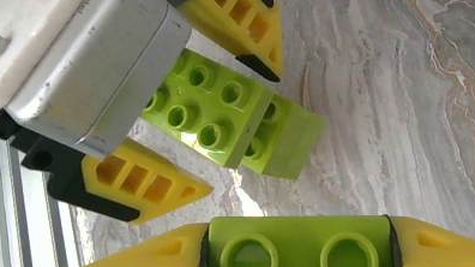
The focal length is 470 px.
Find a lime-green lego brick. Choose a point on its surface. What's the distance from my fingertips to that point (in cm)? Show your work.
Where the fingertips would meet: pixel (298, 245), depth: about 9.3 cm
Lime-green lego brick: pixel (208, 106), depth: about 18.4 cm
Ahead = object depth - fingertip depth = 18.4 - 9.3 = 9.1 cm
Right of the fingertips: about -3.4 cm
Down from the fingertips: about -2.0 cm
Distance = sqrt(ahead^2 + right^2 + down^2) = sqrt(9.1^2 + (-3.4)^2 + (-2.0)^2) = 9.9 cm
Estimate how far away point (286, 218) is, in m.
0.080
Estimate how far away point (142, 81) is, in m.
0.144
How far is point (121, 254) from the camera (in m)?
0.077
